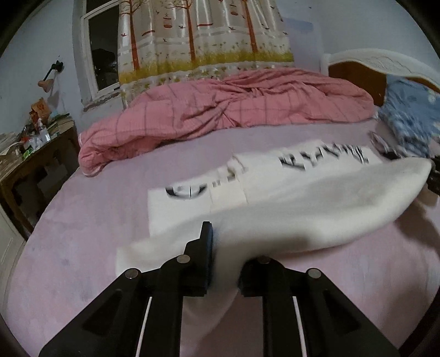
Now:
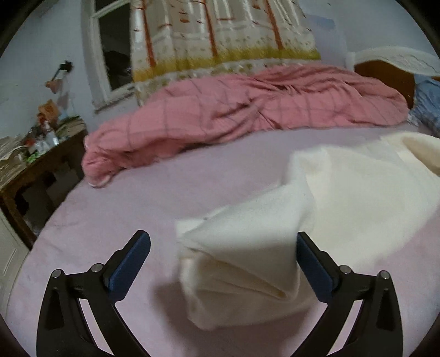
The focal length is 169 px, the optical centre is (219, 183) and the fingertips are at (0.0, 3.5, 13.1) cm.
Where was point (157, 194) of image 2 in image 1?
[137, 178]
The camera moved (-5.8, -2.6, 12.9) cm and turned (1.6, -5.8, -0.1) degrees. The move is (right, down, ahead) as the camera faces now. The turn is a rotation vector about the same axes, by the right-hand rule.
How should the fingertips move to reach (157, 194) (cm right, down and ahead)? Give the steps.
Match in image 1: (137, 178)
Lens distortion: too large to triangulate
Depth by eye: about 34.8 cm
Right of the camera: about -13.3 cm
Down from the camera: about 2.5 cm
Offset = (right, down, depth) - fingertips = (-13.3, 2.5, 34.8) - (0.0, 3.5, 13.1) = (-13.3, -1.0, 21.7) cm
If I closed now, would that point be between the fingertips? no
